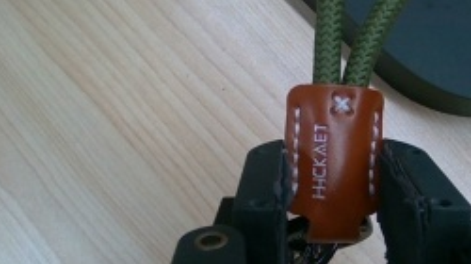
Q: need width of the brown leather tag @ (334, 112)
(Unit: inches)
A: Maybe 0.7 inches.
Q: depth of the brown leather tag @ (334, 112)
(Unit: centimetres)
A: Around 8.4 centimetres.
